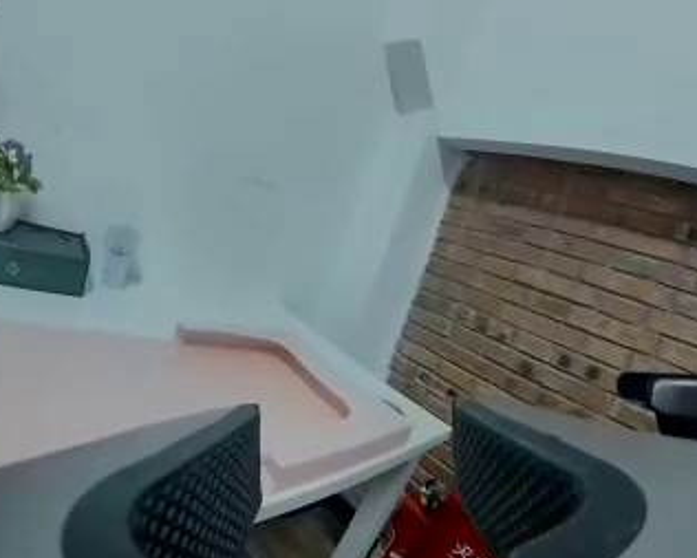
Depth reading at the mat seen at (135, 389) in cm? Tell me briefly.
The depth at the mat seen at (135, 389) is 35.0 cm.
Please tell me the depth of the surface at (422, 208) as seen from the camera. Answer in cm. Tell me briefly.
The surface at (422, 208) is at a depth of 100.7 cm.
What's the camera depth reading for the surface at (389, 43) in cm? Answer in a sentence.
The range from the camera to the surface at (389, 43) is 85.6 cm.
